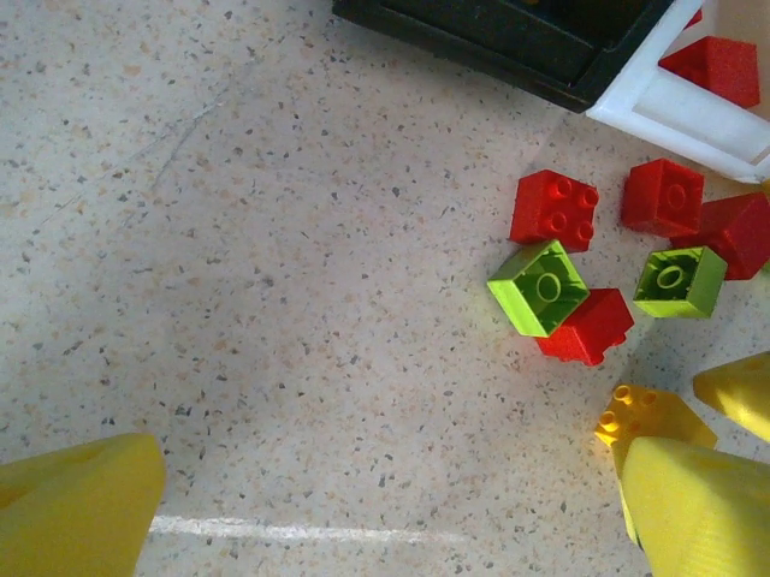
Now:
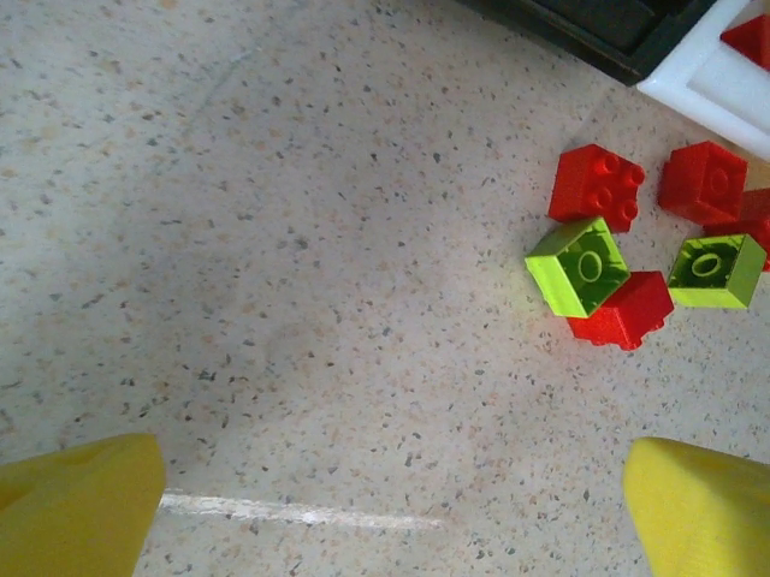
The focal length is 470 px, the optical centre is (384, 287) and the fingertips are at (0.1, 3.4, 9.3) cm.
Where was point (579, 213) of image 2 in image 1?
[537, 236]
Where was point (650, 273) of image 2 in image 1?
[608, 290]
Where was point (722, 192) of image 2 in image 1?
[680, 207]
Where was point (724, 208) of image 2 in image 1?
[684, 221]
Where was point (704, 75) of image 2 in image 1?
[648, 99]
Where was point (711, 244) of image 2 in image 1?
[675, 256]
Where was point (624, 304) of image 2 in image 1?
[583, 322]
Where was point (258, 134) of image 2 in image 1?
[221, 183]
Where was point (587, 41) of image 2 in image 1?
[531, 75]
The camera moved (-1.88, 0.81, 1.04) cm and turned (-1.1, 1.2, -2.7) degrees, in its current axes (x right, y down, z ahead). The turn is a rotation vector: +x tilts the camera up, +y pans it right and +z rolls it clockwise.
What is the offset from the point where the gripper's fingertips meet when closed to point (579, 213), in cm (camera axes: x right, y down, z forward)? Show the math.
In image 1: (537, 236)
Lens distortion: small
Corrected for the turn = (537, 236) rotated by (1.1, -1.2, 2.7) degrees = (529, 234)
Disparity in x = 529 - 579 = -50 px
Pixels from centre = 529 - 384 = 145 px
Depth = (focal length · move right - pixels from centre · move ahead) / disparity = (470 · (-1.88) - 145 · 1.04) / (-50) = (-883.6 - 150.8) / (-50) = -1034.4 / (-50) = 20.7 cm
Right of the camera = (x - centre x) · depth / focal length = (579 - 384) · 20.7 / 470 = 8.6 cm
Down from the camera = (y - centre y) · depth / focal length = (213 - 287) · 20.7 / 470 = -3.3 cm
Offset = (right, down, depth) - fingertips = (8.6, -3.3, 20.7) - (0.1, 3.4, 9.3) = (8.5, -6.7, 11.4) cm
Would closing now pinch that exact spot? no
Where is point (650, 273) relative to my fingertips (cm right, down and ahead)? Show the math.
In image 1: (608, 290)
Lens distortion: small
Corrected for the turn = (608, 290) rotated by (1.1, -1.2, 2.7) degrees = (596, 291)
Disparity in x = 596 - 650 = -54 px
Pixels from centre = 596 - 384 = 212 px
Depth = (focal length · move right - pixels from centre · move ahead) / disparity = (470 · (-1.88) - 212 · 1.04) / (-54) = (-883.6 - 220.48) / (-54) = -1104.08 / (-54) = 20.4 cm
Right of the camera = (x - centre x) · depth / focal length = (650 - 384) · 20.4 / 470 = 11.5 cm
Down from the camera = (y - centre y) · depth / focal length = (273 - 287) · 20.4 / 470 = -0.6 cm
Offset = (right, down, depth) - fingertips = (11.5, -0.6, 20.4) - (0.1, 3.4, 9.3) = (11.4, -4.0, 11.1) cm
Would closing now pinch that exact spot? no
